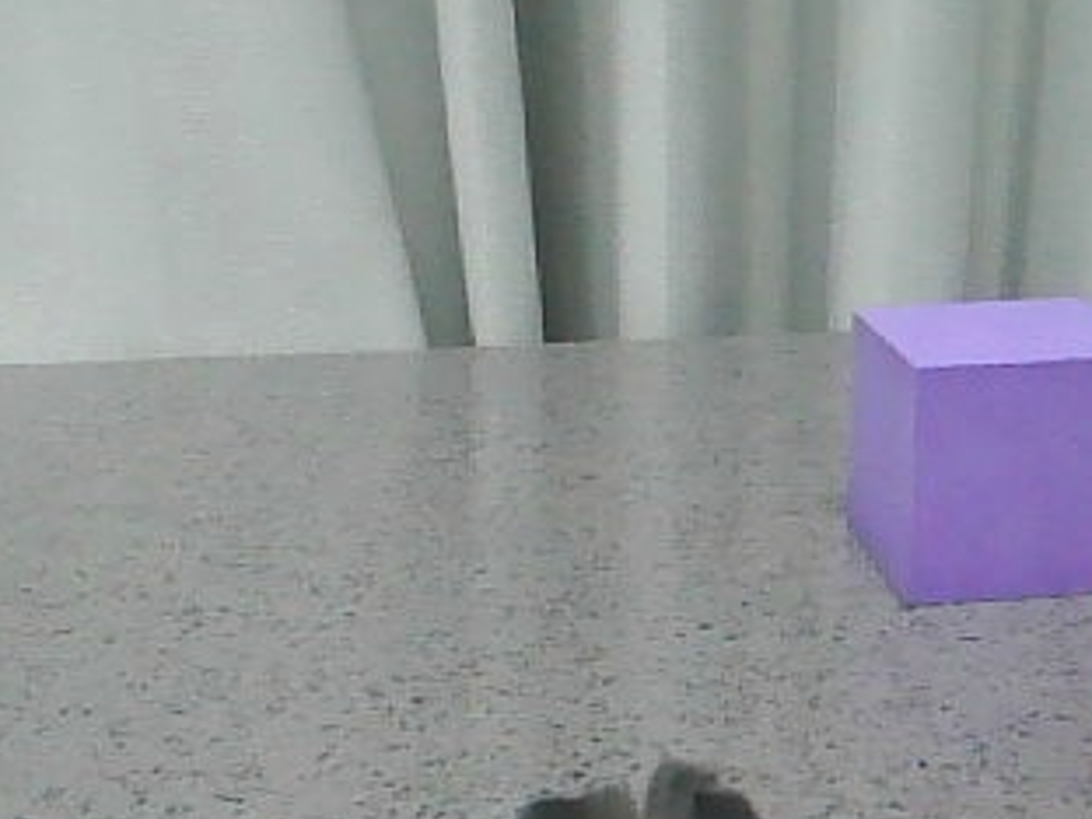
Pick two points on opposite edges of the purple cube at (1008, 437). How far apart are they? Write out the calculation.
Actual size ≈ 7.7 cm
Edge pixels: (1008, 302), (1008, 596)
Apparent size = 596 − 302 = 294 px
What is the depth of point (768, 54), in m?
0.65
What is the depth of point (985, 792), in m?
0.33
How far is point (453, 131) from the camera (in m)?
0.63
